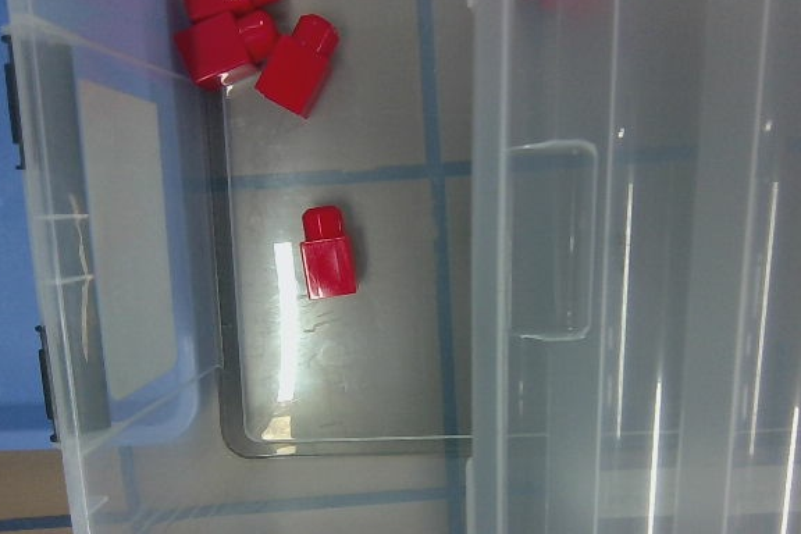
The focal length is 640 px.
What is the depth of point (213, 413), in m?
0.46
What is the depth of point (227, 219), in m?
0.44
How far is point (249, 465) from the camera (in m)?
0.47
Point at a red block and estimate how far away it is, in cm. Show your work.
Location: (327, 256)
Edge pixels: (320, 208), (333, 296)
Apparent span = √((333 - 320)² + (296 - 208)²) = 89 px
Real span ≈ 5.7 cm
Distance from the camera = focal length · real span / apparent span = 640 · 5.7 / 89 = 41.0 cm
